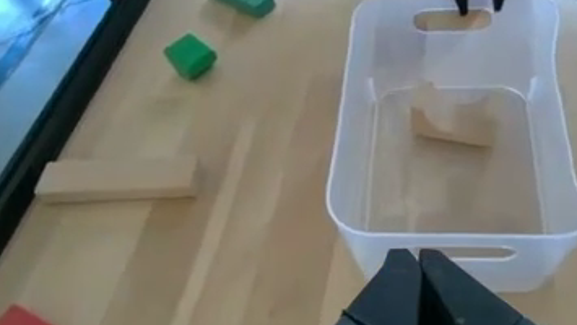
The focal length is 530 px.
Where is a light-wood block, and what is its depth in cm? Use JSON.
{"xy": [77, 179], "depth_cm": 39.4}
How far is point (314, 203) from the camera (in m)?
0.37
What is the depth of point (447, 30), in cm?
39.1
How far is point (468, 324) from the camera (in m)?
0.07
